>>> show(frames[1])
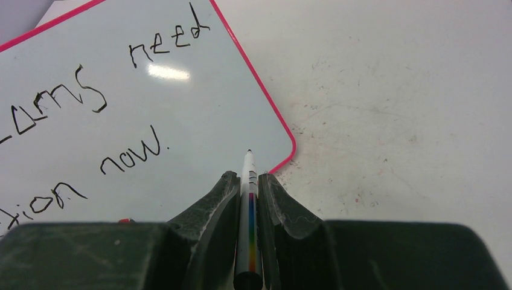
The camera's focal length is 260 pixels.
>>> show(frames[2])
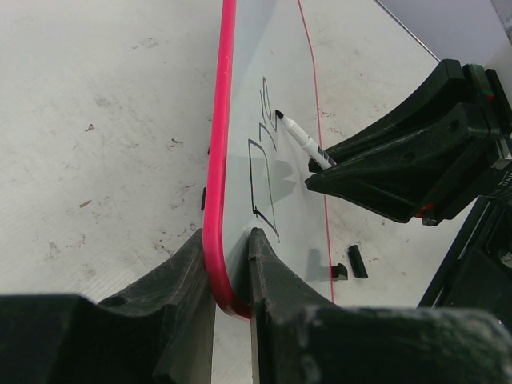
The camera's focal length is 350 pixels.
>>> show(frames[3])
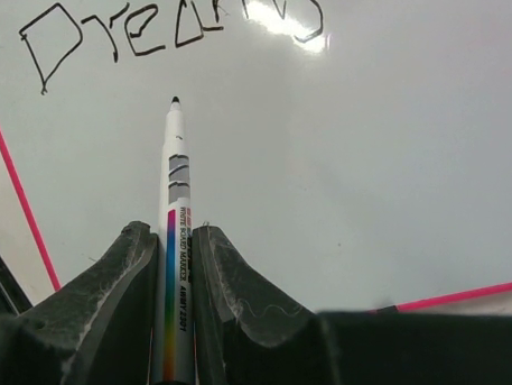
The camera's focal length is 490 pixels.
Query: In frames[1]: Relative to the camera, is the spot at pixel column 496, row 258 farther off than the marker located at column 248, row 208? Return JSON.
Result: {"value": true}
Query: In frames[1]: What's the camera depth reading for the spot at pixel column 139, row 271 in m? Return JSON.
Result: {"value_m": 0.029}
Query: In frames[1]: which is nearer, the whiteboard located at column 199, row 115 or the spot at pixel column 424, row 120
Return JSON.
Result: {"value": "whiteboard located at column 199, row 115"}
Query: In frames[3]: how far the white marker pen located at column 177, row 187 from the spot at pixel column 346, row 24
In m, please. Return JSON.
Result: {"value_m": 0.200}
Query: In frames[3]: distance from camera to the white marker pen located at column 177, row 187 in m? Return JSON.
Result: {"value_m": 0.153}
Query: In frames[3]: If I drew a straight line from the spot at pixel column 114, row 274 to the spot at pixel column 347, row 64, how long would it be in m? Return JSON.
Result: {"value_m": 0.252}
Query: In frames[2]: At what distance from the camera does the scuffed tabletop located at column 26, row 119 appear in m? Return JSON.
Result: {"value_m": 0.355}
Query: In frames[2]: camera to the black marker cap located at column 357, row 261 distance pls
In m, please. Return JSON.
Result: {"value_m": 0.428}
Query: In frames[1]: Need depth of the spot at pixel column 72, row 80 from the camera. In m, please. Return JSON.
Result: {"value_m": 0.293}
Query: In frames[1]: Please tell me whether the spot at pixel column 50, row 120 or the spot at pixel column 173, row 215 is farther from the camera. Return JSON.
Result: {"value": "spot at pixel column 173, row 215"}
